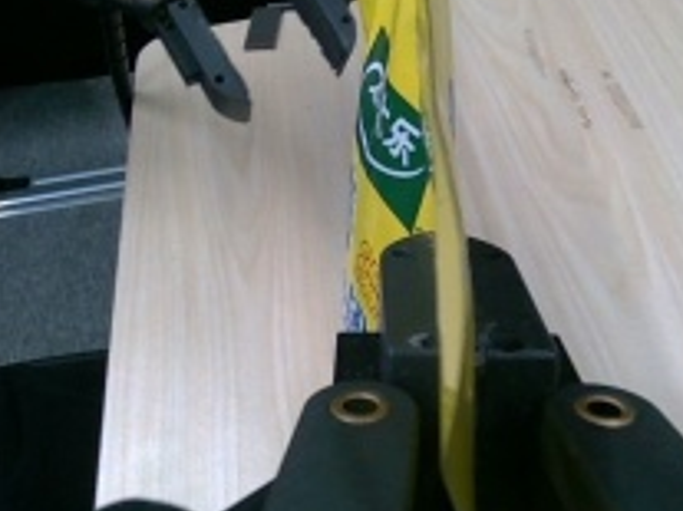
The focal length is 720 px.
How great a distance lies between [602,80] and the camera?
41.2 centimetres

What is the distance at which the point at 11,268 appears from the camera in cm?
123.8

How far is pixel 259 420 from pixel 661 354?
6.95 inches

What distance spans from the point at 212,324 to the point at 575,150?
212 millimetres

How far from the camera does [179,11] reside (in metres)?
0.233

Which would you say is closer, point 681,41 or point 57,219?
point 681,41

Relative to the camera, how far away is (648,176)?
36.5 cm

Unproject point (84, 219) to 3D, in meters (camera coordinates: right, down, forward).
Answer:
(-0.453, -0.065, 1.283)

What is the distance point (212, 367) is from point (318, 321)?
2.08 inches

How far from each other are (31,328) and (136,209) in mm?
858

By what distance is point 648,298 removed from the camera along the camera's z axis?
323 mm

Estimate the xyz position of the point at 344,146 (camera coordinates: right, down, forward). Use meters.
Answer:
(0.002, -0.062, 0.407)

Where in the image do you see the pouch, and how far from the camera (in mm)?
(407, 140), 116 mm

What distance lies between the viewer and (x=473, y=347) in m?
0.079

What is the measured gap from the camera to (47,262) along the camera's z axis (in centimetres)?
123.3

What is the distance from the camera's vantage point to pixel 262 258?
36.9 cm

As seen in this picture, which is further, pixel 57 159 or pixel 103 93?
pixel 103 93

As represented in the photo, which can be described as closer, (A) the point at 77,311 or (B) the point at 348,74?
(B) the point at 348,74
